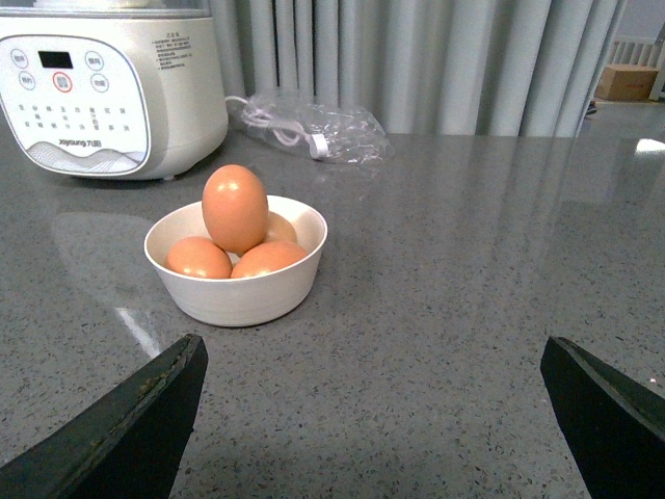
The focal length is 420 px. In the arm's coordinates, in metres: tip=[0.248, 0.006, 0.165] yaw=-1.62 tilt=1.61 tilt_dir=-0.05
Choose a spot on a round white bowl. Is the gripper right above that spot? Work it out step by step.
Round white bowl: pixel (239, 301)
Spot straight below the gripper: below the image
Offset right in the image ≈ -0.065 m
Offset up in the image ≈ 0.120 m
Image right, in the arm's axes = (cos(yaw), sin(yaw)) = (cos(-1.62), sin(-1.62)) = (-0.049, -0.999)
Image up, in the arm's axes = (-sin(yaw), cos(yaw)) = (0.999, -0.049)
Move = offset right * image right + offset up * image up = -0.065 * (-0.049, -0.999) + 0.120 * (0.999, -0.049) = (0.123, 0.059) m
Goal = tip + move = (0.248, 0.006) + (0.123, 0.059) = (0.371, 0.065) m
Length of the move = sqrt(0.123^2 + 0.059^2) = 0.136 m
Lined up (within 0.02 m)? 0.136 >= 0.02, so no
